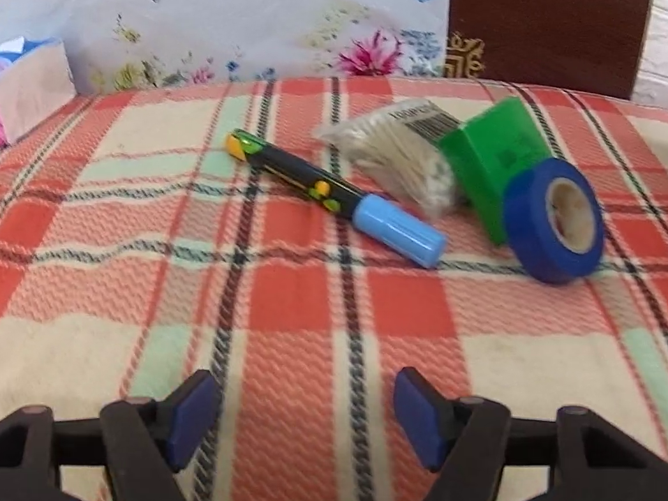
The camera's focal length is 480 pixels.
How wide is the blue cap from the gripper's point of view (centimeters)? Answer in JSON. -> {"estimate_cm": 1.7}
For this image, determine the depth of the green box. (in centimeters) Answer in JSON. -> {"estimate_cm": 21.2}
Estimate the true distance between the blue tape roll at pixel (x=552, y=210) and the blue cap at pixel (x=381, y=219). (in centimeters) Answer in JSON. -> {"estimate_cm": 8.0}
